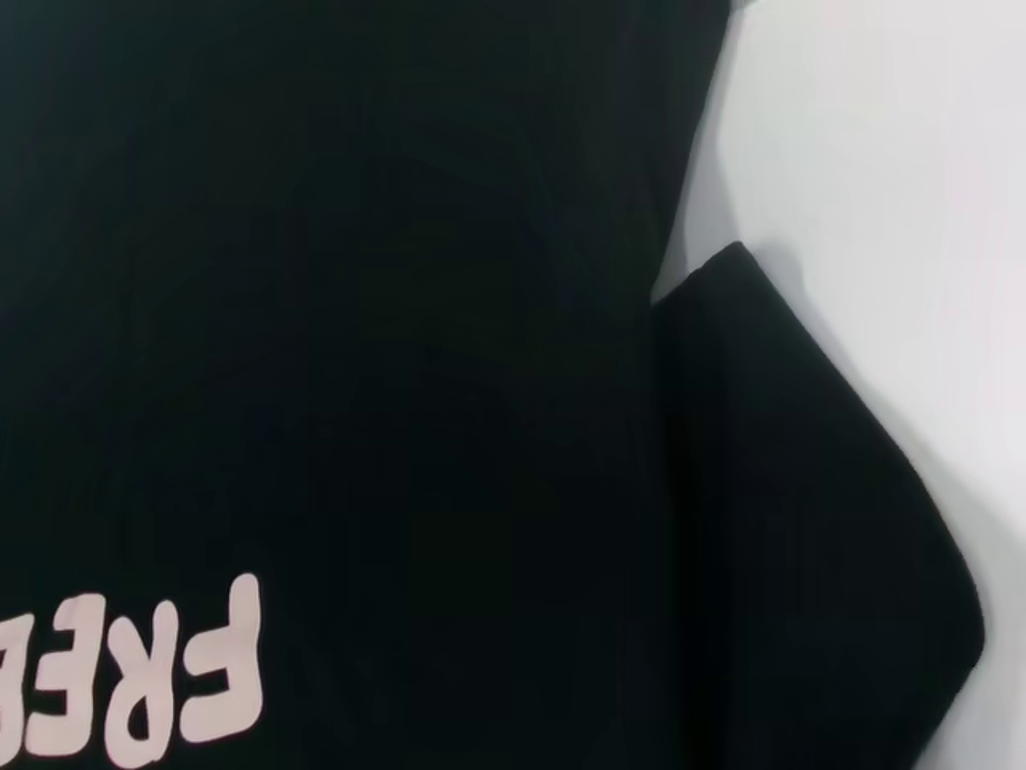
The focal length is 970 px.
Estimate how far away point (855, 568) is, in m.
0.216
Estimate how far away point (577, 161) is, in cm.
29.9
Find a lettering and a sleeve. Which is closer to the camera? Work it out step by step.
Lettering: at (159, 682), depth ≈ 31.6 cm
Sleeve: at (800, 544), depth ≈ 22.4 cm
Compare the depths: 22.4 < 31.6
Closer to the camera: sleeve
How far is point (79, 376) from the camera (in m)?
0.408
